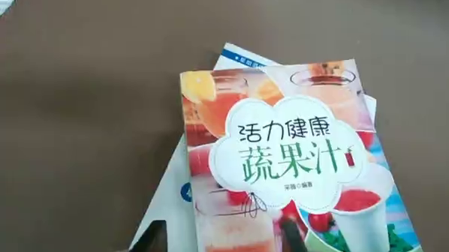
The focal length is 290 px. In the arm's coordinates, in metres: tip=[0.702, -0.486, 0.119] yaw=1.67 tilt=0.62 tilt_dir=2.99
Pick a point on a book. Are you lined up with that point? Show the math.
Book: at (290, 151)
Spot straight below the gripper: (215, 246)
Error right in the image ~ 0.062 m
Error up in the image ~ 0.080 m
Image right, in the arm's axes = (cos(yaw), sin(yaw)) = (cos(1.67), sin(1.67)) = (-0.099, 0.995)
Image up, in the arm's axes = (-sin(yaw), cos(yaw)) = (-0.995, -0.099)
Move = error right * image right + error up * image up = 0.062 * (-0.099, 0.995) + 0.080 * (-0.995, -0.099) = (-0.086, 0.054) m
Goal = tip + move = (0.702, -0.486) + (-0.086, 0.054) = (0.616, -0.432) m
Distance to move = sqrt((-0.086)**2 + 0.054**2) = 0.102 m
Lined up (within 0.02 m)? 0.102 >= 0.02, so no
